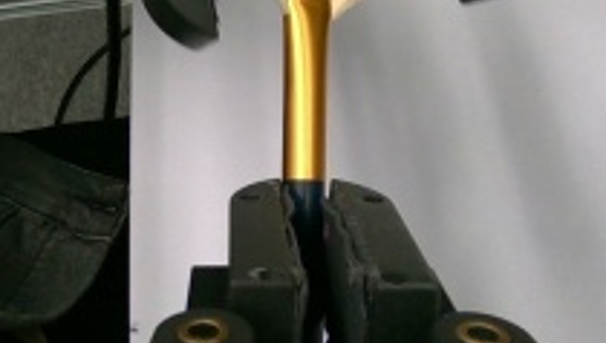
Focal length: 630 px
What's the camera's distance to point 347,165?
9.9 inches

What's the camera's distance to point 341,206?
3.6 inches

What's the camera's distance to point 18,134?
15.2 inches

What's the camera's distance to point 353,33?
11.4 inches

What's the camera's distance to point 1,36?
46.7 inches

